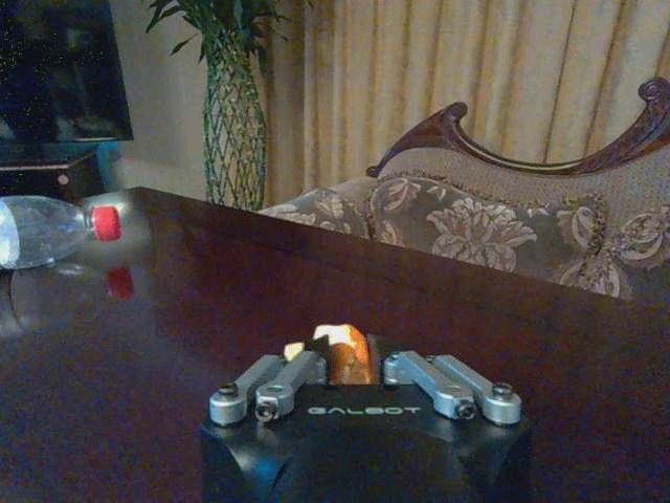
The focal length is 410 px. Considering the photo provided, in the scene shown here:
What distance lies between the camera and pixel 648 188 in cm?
114.7

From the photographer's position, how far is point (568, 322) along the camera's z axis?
0.887 feet

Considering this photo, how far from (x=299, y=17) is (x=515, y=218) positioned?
1.704 meters

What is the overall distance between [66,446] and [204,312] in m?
0.119

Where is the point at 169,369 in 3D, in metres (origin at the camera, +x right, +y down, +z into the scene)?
(-0.093, 0.066, 0.234)

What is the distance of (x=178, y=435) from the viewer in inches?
7.50

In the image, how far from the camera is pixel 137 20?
221.9cm

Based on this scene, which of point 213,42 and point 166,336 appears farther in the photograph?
point 213,42

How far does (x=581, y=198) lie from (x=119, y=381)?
129.5 cm

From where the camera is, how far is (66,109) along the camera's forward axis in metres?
1.931

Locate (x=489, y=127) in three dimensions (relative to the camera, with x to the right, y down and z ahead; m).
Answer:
(0.721, -0.577, 1.855)

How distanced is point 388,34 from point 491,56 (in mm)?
523

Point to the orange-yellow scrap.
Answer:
(344, 355)

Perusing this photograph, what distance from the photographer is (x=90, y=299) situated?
30.9cm

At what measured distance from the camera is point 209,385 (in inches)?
8.73

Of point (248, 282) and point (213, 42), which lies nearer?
point (248, 282)

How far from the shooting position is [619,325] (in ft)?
0.870

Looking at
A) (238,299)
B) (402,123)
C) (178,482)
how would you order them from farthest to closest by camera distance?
(402,123) > (238,299) > (178,482)
